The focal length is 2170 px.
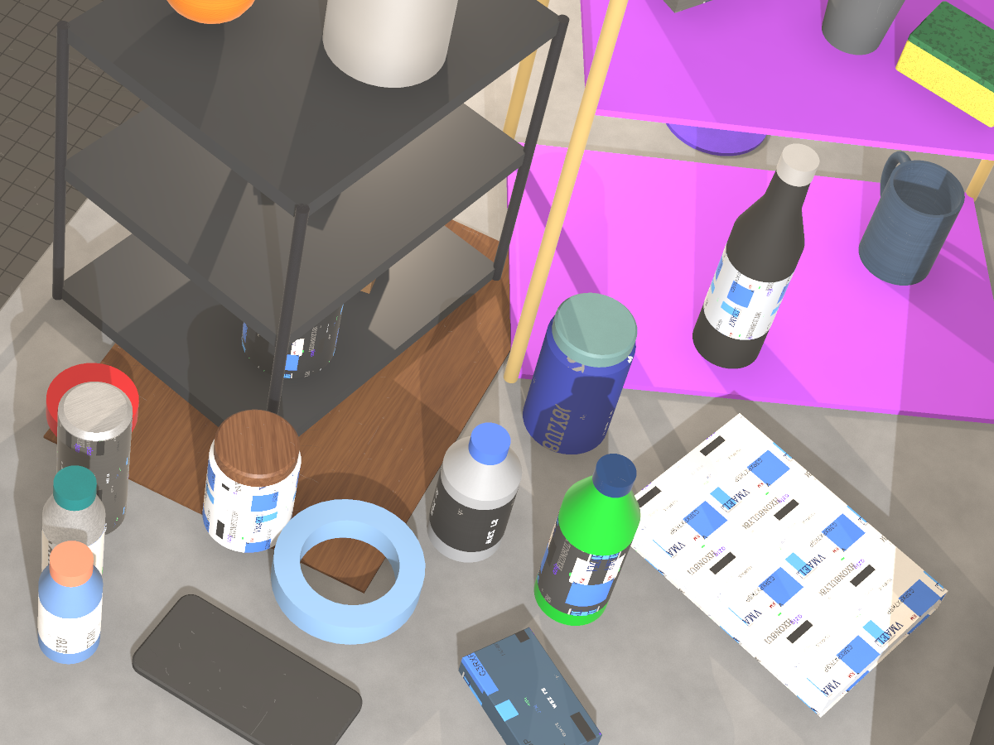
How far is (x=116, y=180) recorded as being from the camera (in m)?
1.654

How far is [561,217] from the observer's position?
1645mm

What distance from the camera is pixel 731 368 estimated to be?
1.849 m

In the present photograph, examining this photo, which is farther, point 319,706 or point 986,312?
point 986,312

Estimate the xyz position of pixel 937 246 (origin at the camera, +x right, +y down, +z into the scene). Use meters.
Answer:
(0.388, -0.111, 1.911)

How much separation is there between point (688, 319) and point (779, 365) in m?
0.087

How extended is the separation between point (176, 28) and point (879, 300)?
2.306 feet

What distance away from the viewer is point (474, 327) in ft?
6.013

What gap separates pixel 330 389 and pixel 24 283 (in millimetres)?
271

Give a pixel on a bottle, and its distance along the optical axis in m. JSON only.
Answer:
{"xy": [589, 543], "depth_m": 1.583}

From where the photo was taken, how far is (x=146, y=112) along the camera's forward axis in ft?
5.587

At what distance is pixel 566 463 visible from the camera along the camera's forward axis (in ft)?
5.790

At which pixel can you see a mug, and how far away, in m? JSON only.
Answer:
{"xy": [910, 219], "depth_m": 1.880}

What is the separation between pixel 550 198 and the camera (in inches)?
76.20

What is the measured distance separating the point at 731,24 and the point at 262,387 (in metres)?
0.468

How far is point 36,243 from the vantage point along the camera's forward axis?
2.799 m

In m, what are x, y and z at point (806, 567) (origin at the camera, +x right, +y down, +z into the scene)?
(0.244, 0.154, 1.707)

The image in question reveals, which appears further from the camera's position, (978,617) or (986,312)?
(986,312)

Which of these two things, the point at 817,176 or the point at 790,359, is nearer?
the point at 790,359
